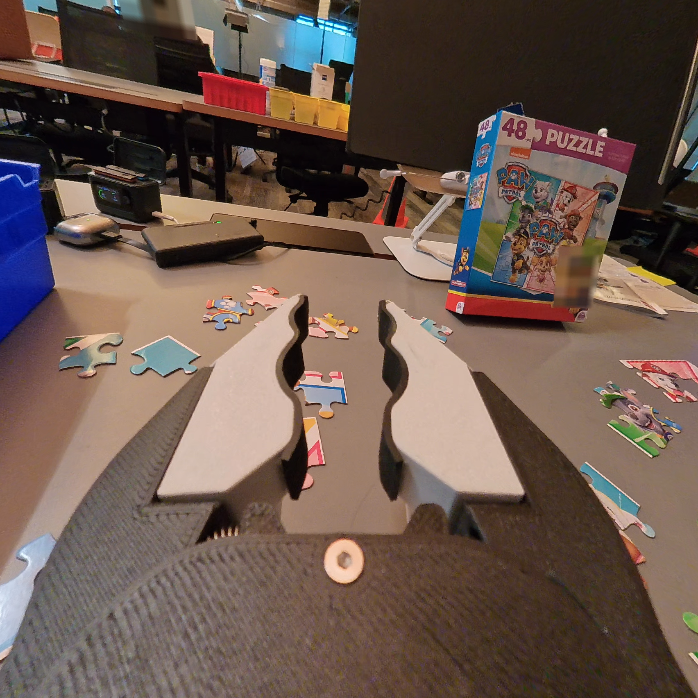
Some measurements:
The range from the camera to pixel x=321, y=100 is 56.1in.
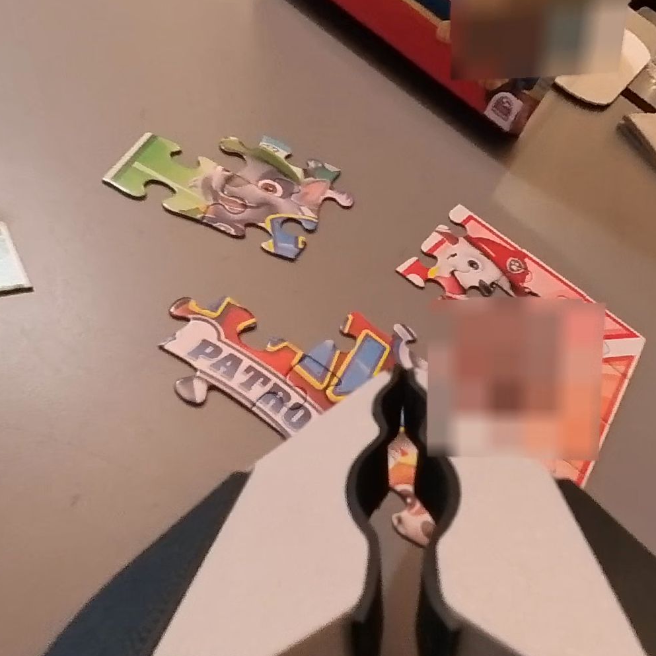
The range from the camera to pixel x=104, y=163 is 9.5in.
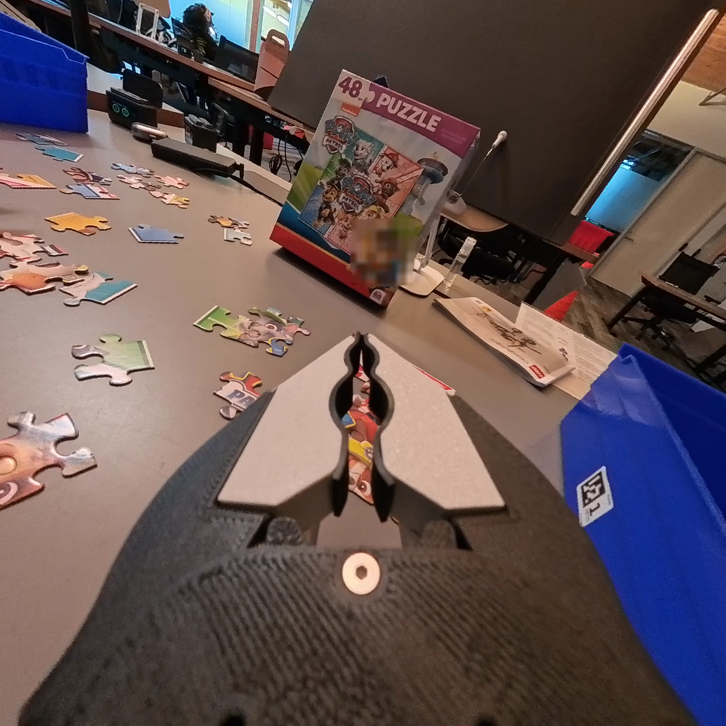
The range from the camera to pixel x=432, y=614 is 1.8in.
